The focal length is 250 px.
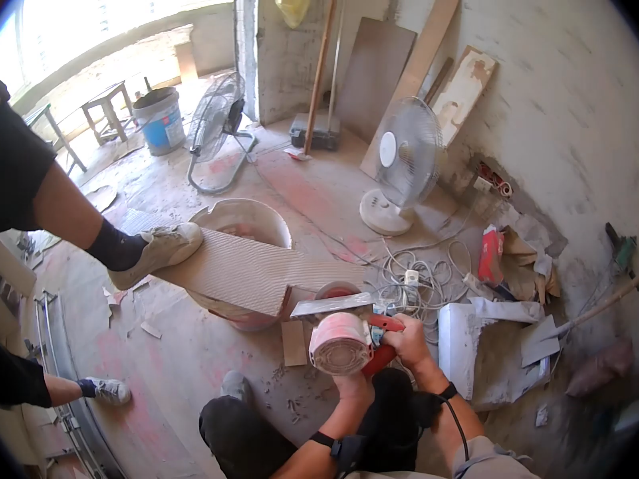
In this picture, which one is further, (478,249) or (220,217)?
(478,249)

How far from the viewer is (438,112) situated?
90.7 cm

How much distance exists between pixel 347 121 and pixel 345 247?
839 mm

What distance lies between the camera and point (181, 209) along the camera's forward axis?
101.0 cm

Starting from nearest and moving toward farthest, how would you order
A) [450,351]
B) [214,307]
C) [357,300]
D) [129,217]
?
1. [357,300]
2. [214,307]
3. [129,217]
4. [450,351]

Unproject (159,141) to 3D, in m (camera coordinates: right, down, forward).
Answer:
(-0.921, -0.563, 1.113)

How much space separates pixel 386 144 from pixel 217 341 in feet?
2.975

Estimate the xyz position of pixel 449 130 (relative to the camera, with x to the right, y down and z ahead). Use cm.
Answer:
(58.7, -48.4, 91.6)

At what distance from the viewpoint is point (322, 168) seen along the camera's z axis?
1251 mm

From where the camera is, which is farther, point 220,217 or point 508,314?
point 508,314

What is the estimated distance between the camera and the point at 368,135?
54.82 inches

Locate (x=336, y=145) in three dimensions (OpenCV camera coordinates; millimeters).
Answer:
(93, -508, 1266)

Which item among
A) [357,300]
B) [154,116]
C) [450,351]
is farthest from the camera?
[154,116]

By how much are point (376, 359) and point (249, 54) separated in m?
1.471

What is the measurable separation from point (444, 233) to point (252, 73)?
1.350 meters

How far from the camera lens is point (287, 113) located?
1433 millimetres

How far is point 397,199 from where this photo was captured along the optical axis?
998mm

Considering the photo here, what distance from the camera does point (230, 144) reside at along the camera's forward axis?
4.132 ft

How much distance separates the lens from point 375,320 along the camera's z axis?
42.0cm

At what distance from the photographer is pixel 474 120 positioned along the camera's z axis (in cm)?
86.6

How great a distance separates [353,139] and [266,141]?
514 mm

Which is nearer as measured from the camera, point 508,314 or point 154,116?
point 508,314

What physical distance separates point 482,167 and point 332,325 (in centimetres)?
111.6
